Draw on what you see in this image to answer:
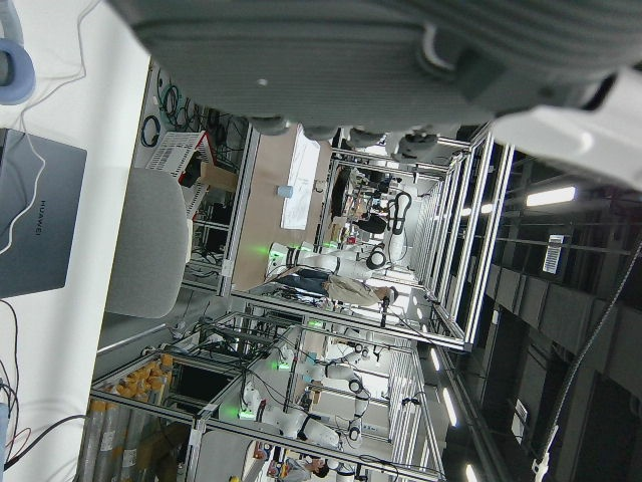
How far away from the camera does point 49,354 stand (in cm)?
98.3

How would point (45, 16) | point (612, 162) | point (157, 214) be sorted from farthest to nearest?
point (157, 214), point (45, 16), point (612, 162)

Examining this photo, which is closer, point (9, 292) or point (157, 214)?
point (9, 292)

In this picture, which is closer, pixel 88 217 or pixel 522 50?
pixel 522 50

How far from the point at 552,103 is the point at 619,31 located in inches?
0.74

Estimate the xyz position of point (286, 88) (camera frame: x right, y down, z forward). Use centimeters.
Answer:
(-0.8, -3.5, 10.7)

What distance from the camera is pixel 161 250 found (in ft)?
3.86

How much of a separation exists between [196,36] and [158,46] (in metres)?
0.01

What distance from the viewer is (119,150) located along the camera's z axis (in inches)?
40.69

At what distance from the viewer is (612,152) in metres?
0.11

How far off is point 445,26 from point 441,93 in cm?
2.3

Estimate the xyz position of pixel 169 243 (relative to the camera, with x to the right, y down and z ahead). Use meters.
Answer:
(-0.389, 0.011, 1.174)

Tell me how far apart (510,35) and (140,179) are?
3.877 ft

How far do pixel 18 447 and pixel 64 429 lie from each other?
0.296 feet

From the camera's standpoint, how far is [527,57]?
81 mm

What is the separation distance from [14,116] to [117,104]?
0.21 m

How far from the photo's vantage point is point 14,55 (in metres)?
0.78

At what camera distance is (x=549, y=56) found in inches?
3.13

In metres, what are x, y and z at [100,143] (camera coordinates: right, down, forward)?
(-0.475, -0.206, 0.994)

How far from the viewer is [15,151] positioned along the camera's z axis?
0.86 metres

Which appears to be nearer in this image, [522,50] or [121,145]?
[522,50]

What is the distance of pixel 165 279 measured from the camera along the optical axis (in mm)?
1194

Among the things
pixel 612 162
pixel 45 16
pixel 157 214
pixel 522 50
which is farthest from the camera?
pixel 157 214
